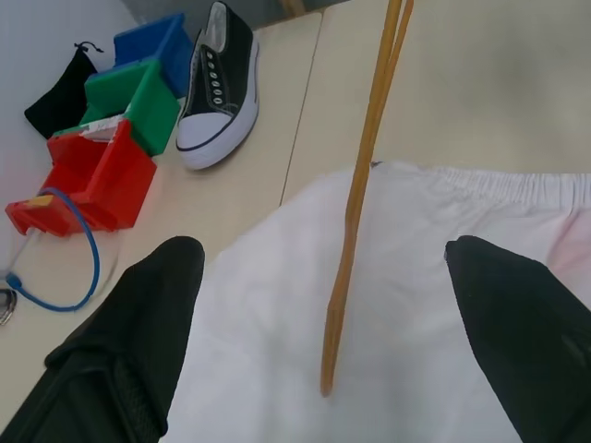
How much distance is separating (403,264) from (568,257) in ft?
0.35

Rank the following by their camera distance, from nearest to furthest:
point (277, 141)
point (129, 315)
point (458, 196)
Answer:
point (129, 315)
point (458, 196)
point (277, 141)

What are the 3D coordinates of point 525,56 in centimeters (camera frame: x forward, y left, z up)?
(34.8, -22.4, 16.3)

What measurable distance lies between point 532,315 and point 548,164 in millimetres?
272

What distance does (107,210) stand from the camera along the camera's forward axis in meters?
0.40

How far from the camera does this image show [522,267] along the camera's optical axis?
7.9cm

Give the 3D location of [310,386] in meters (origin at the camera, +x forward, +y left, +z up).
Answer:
(0.253, -0.011, -0.114)

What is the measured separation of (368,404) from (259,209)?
0.687ft

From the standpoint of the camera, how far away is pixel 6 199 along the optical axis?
47.8cm

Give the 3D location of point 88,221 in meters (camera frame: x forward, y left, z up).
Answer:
(0.408, 0.234, 0.002)

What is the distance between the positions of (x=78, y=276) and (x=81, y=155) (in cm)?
16.5

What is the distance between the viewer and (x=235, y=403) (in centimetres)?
26.5

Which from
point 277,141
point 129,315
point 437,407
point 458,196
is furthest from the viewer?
point 277,141

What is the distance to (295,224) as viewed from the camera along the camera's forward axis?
319 mm

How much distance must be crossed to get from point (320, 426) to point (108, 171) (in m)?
0.33

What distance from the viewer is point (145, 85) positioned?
0.47 meters

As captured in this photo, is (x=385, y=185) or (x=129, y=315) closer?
(x=129, y=315)

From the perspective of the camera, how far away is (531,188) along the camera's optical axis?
27.1cm

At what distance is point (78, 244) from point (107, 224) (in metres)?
0.07

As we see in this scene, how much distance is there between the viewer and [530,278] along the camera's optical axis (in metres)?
0.07

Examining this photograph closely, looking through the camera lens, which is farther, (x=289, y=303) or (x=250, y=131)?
(x=250, y=131)

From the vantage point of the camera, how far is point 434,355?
23.5 cm

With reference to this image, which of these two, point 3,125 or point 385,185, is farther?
point 3,125
